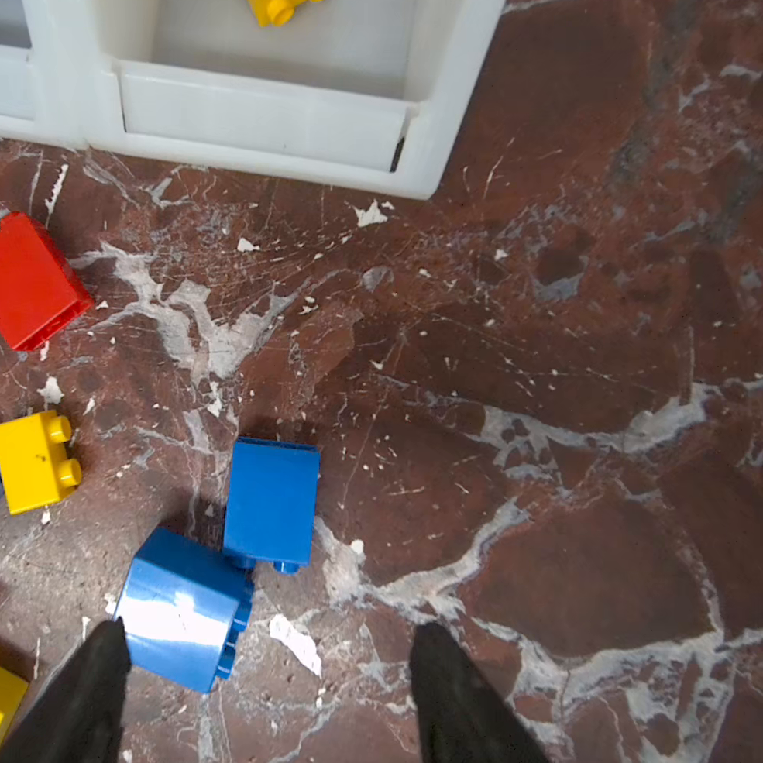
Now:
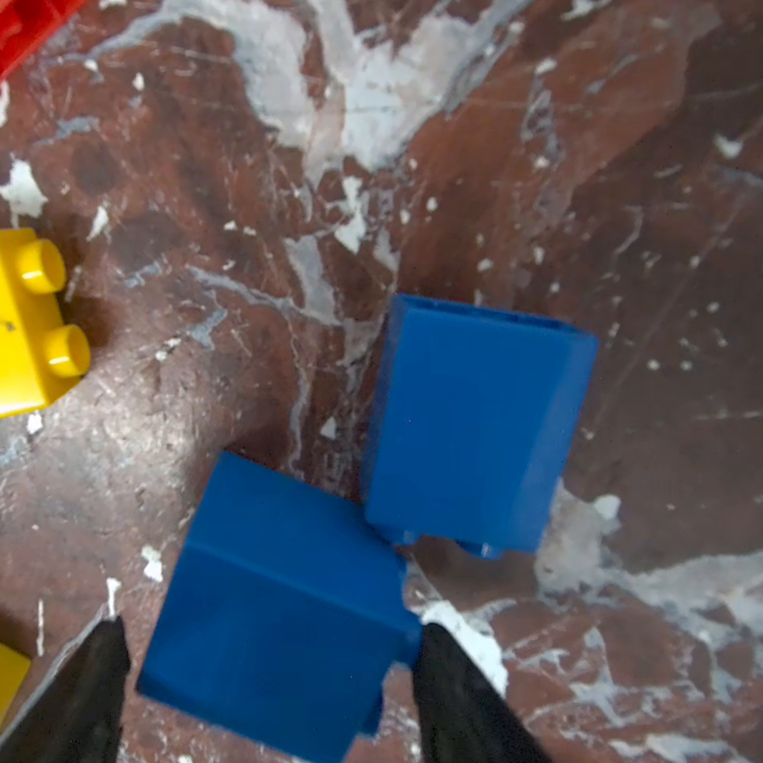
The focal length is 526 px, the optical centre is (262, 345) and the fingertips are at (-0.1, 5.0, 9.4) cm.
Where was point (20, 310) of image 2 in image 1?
[49, 451]
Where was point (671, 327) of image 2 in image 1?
[370, 448]
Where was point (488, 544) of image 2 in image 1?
[284, 561]
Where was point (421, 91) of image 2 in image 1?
[242, 343]
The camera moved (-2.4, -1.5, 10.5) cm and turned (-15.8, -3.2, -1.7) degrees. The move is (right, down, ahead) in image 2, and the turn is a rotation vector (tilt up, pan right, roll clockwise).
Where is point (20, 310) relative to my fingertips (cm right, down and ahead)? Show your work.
Match in image 1: (49, 451)
Lens distortion: small
Corrected for the turn = (49, 451) rotated by (15.8, 3.2, 1.7) degrees = (85, 298)
Shift in x = 85 − 20 = 65 px
Pixels from centre = 85 − 262 = -177 px
Depth = (focal length × move right − pixels from centre × move ahead) ÷ shift = (526 × (-2.4) − (-177) × 10.5) ÷ 65 = (-1262.4 − (-1858.5)) ÷ 65 = 596.1 ÷ 65 = 9.2 cm
Right of the camera = (x − centre x) × depth ÷ focal length = (20 − 262) × 9.2 ÷ 526 = -4.2 cm
Down from the camera = (y − centre y) × depth ÷ focal length = (310 − 345) × 9.2 ÷ 526 = -0.6 cm
From the fingertips = (right, down, depth) − fingertips = (-4.2, -0.6, 9.2) − (-0.1, 5.0, 9.4) = (-4.1, -5.6, -0.2) cm
Between the fingers? no
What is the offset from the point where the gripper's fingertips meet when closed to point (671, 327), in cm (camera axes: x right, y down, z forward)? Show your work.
Match in image 1: (370, 448)
Lens distortion: small
Corrected for the turn = (370, 448) rotated by (15.8, 3.2, 1.7) degrees = (398, 306)
Shift in x = 398 − 671 = -273 px
Pixels from centre = 398 − 262 = 136 px
Depth = (focal length × move right − pixels from centre × move ahead) ÷ shift = (526 × (-2.4) − 136 × 10.5) ÷ (-273) = (-1262.4 − 1428) ÷ (-273) = -2690.4 ÷ (-273) = 9.9 cm
Right of the camera = (x − centre x) × depth ÷ focal length = (671 − 262) × 9.9 ÷ 526 = 7.7 cm
Down from the camera = (y − centre y) × depth ÷ focal length = (327 − 345) × 9.9 ÷ 526 = -0.3 cm
From the fingertips = (right, down, depth) − fingertips = (7.7, -0.3, 9.9) − (-0.1, 5.0, 9.4) = (7.8, -5.3, 0.5) cm
Between the fingers? no
